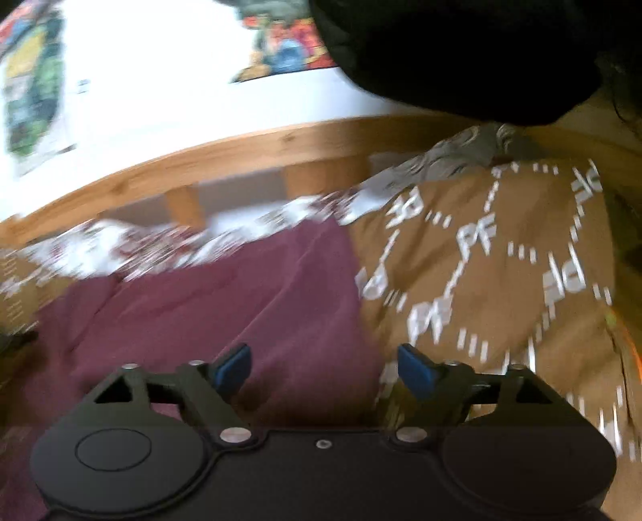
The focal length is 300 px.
Q: How much distance separates the camera from the point at [275, 323]?
a. 13.5 centimetres
b. 22.9 centimetres
c. 38.7 centimetres
d. 65.6 centimetres
A: b
Q: Determine whether the point at [306, 135] or the point at [202, 279] is closer to the camera.
a. the point at [202, 279]
b. the point at [306, 135]
A: a
Q: depth of the point at [309, 467]
a. 4.7 centimetres
b. 3.0 centimetres
A: a
Q: What's the depth to the point at [421, 97]?
a. 18.4 centimetres
b. 47.3 centimetres
c. 29.5 centimetres
A: a
